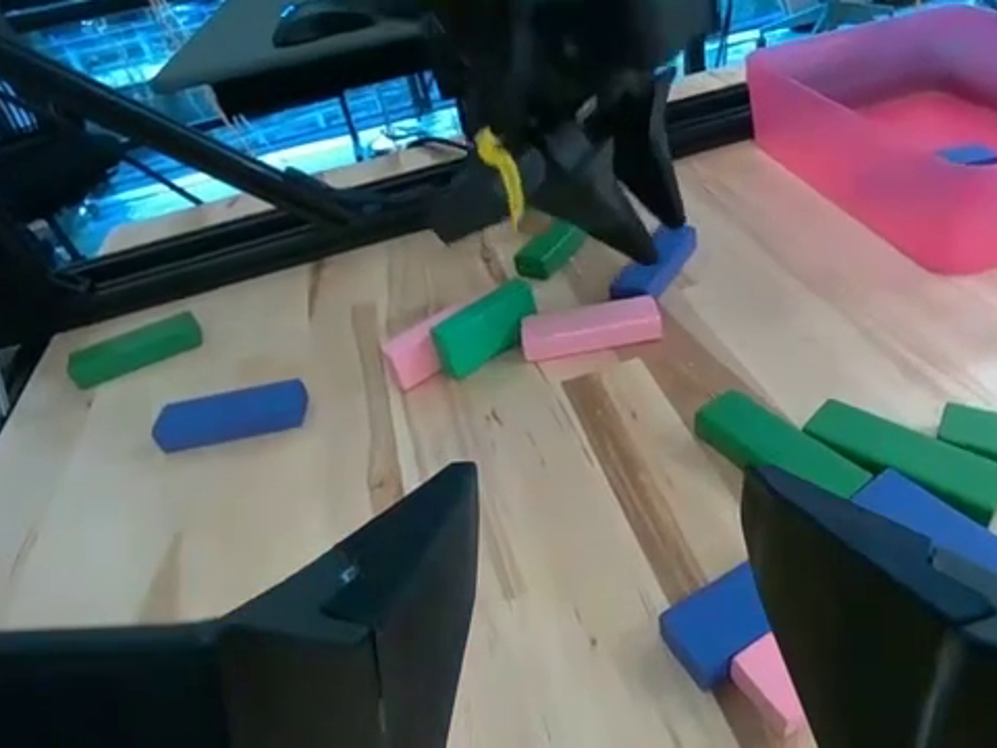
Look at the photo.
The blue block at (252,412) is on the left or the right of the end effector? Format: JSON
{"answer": "left"}
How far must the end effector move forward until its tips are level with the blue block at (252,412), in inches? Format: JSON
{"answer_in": 8.8}
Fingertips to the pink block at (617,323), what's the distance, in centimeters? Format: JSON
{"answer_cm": 25.7}
